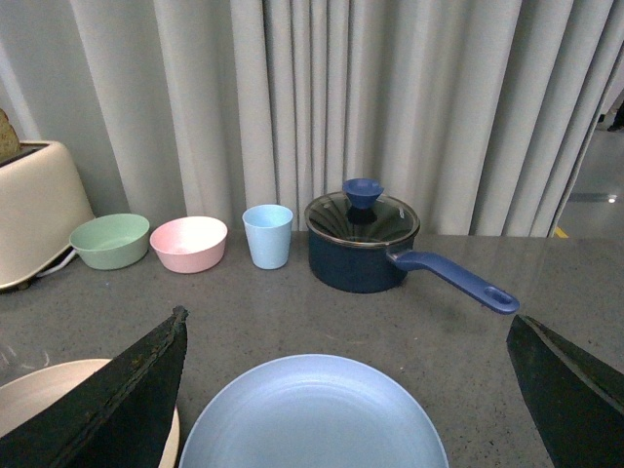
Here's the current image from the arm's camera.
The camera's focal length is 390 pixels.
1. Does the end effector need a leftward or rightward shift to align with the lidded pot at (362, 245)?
I'd say right.
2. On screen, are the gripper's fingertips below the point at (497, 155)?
Yes.
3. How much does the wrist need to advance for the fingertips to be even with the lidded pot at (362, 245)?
I'd say 36.6 centimeters.
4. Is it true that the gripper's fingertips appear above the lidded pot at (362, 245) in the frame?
No.
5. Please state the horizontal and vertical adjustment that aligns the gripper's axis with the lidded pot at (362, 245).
It's 5.7 centimeters right and 19.6 centimeters down.
